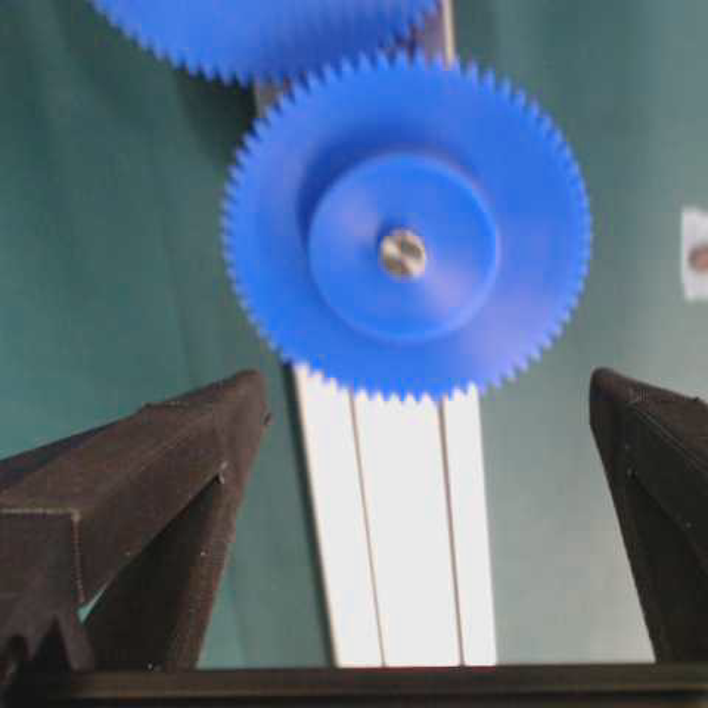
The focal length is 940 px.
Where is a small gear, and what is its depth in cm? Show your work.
Location: (407, 217)
Opposite edges: (227, 197), (588, 258)
Size in the image = √((588 - 227)² + (258 - 197)²) = 366 px
Real size ≈ 10.1 cm
Depth = focal length × real size / size in the image = 940 × 10.1 / 366 = 25.9 cm
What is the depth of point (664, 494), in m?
0.125
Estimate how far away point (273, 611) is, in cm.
39.0
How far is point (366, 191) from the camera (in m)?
0.245
